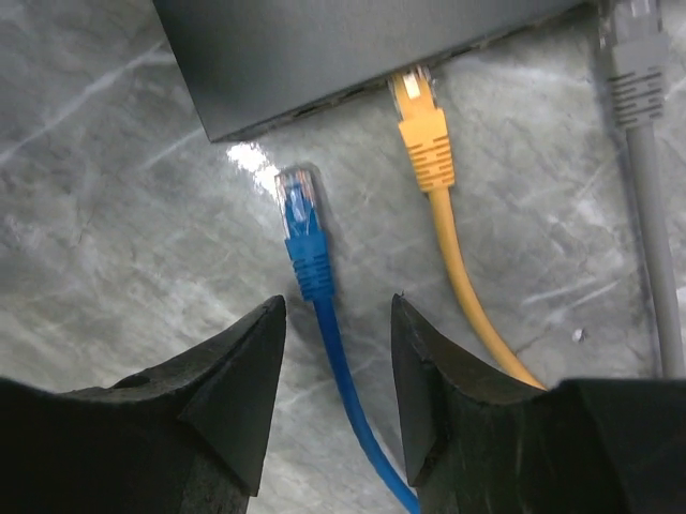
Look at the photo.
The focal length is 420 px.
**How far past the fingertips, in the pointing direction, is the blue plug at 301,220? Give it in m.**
around 0.014 meters

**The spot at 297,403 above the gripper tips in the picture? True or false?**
false

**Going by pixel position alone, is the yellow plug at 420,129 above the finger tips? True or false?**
true

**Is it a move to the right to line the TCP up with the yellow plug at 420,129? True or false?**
true

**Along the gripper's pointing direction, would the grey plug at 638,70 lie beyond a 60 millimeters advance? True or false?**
false

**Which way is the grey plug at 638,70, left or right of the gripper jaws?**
right

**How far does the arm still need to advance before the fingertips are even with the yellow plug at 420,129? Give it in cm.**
around 2.2 centimeters

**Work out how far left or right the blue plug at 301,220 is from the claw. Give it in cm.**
left by 1.1 centimeters

